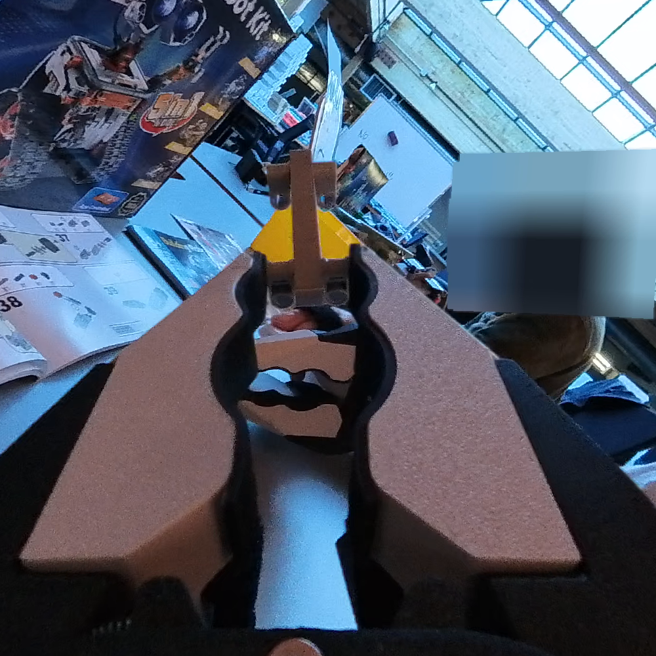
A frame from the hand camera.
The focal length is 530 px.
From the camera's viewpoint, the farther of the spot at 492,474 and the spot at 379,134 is the spot at 379,134.
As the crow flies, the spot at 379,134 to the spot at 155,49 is 4088 mm.
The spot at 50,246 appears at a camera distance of 341 mm.
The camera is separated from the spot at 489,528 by 69 mm.
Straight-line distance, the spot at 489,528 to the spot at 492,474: 9 mm.
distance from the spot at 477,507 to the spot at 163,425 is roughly 47 mm
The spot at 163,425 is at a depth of 82 mm.
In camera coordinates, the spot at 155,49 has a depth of 314 mm.
